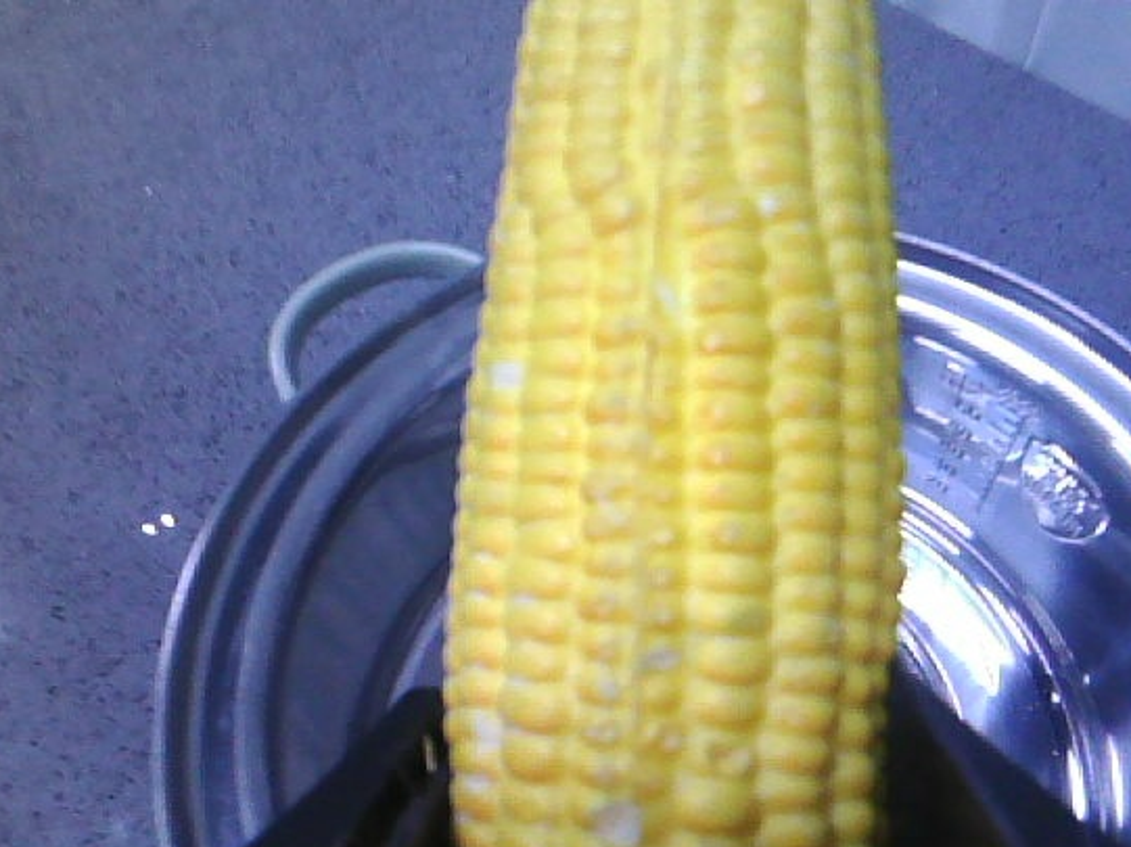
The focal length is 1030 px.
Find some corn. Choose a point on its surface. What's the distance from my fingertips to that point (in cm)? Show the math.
Where the fingertips would meet: pixel (667, 760), depth ≈ 11.7 cm
Corn: pixel (674, 586), depth ≈ 9.3 cm
Ahead = object depth − fingertip depth = 9.3 − 11.7 = -2.4 cm
Right of the fingertips ≈ 0.0 cm
Down from the fingertips ≈ -2.2 cm
Total distance = √(ahead² + right² + down²) = √((-2.4)² + 0.0² + (-2.2)²) = 3.3 cm
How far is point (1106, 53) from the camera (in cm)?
50.4
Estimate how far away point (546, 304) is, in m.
0.101
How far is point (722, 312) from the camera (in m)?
0.096
